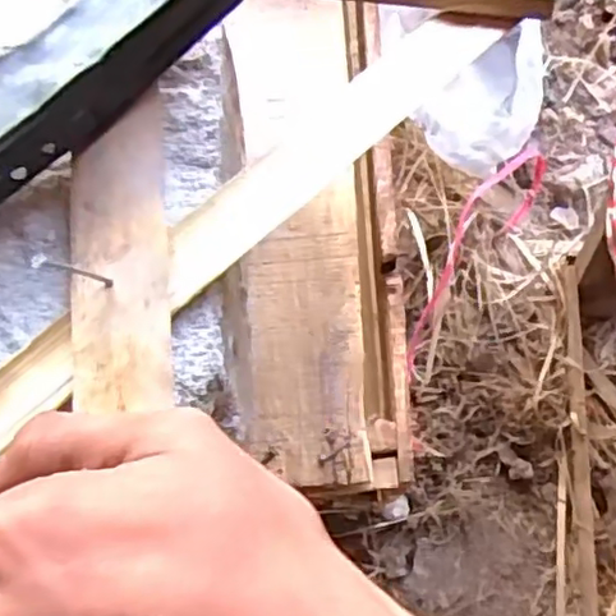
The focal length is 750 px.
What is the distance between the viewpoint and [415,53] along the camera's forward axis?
0.26 meters

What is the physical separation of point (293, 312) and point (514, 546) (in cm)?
39.7

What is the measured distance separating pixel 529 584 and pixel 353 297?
40.0 centimetres

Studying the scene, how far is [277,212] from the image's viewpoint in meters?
0.24

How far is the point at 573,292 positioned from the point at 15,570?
559 mm

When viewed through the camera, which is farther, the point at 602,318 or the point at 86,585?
the point at 602,318

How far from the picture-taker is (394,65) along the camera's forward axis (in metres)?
0.26

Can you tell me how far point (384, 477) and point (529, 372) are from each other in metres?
0.35

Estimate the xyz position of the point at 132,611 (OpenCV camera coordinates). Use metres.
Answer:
(-0.038, 0.067, 0.165)

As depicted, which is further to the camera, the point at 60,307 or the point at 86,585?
the point at 60,307

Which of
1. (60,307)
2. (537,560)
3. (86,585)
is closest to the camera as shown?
(86,585)

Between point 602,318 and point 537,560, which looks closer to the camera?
point 537,560

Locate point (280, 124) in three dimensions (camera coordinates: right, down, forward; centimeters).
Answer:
(-1.2, -8.5, 36.7)

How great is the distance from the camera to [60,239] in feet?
0.82

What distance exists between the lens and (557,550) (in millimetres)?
617

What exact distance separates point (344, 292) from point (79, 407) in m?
0.14

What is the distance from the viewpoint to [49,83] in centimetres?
22.7

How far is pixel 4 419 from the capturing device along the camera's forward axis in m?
0.23

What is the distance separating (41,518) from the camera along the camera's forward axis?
6.72 inches

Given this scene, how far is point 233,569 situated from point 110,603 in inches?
1.08

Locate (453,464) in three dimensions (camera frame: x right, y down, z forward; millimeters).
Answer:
(127, 137, 636)

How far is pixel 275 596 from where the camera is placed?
0.17m

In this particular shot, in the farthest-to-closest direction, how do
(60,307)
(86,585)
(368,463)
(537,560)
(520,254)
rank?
1. (520,254)
2. (537,560)
3. (368,463)
4. (60,307)
5. (86,585)
